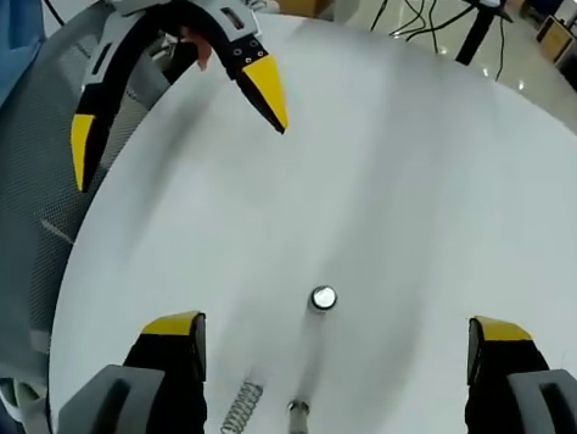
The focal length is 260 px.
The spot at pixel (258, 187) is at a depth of 8.9 in.
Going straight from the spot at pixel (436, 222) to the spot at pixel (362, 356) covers 5.3 in.
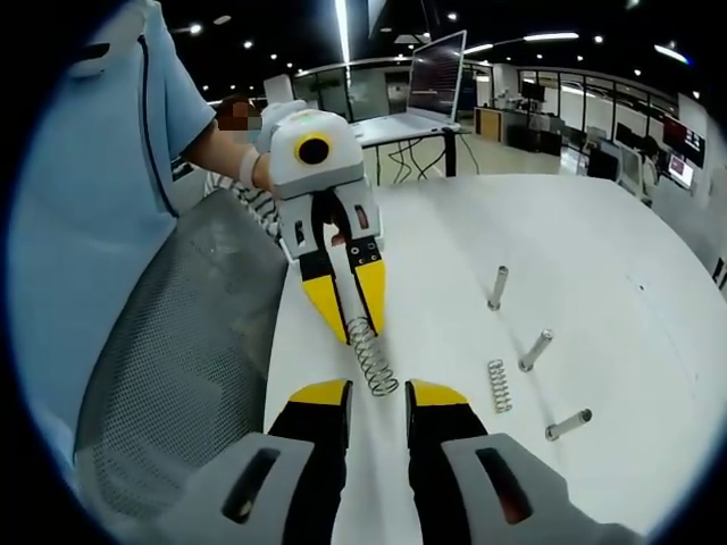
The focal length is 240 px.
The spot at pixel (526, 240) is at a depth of 13.6 in.
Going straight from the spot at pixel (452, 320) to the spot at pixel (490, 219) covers 9.8 in.
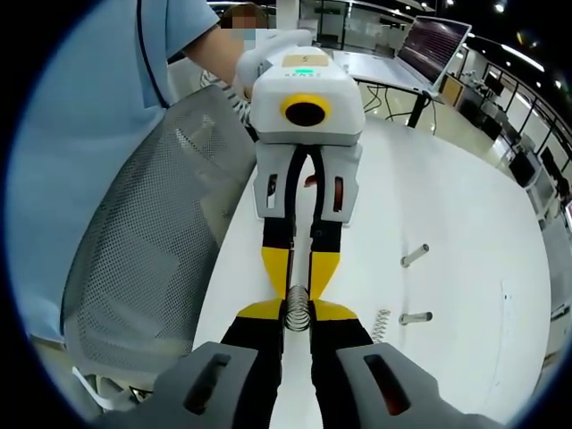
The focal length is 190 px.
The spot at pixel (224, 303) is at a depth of 8.6 in.
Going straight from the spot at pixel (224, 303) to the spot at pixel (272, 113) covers 8.8 in.
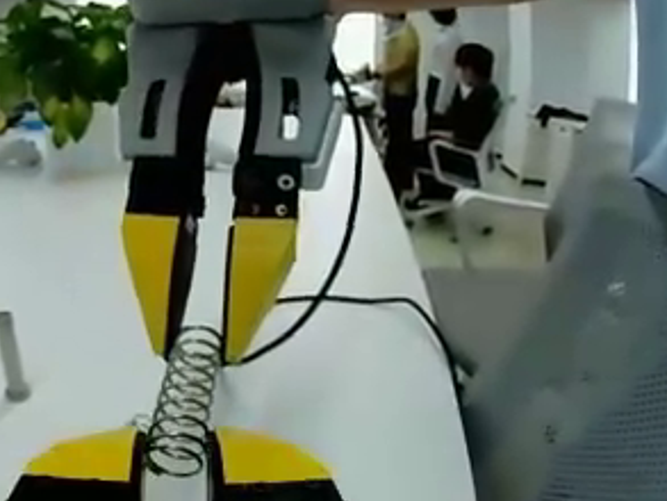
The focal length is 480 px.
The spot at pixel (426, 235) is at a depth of 122.9 in.
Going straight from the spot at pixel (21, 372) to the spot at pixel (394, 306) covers 11.7 in.
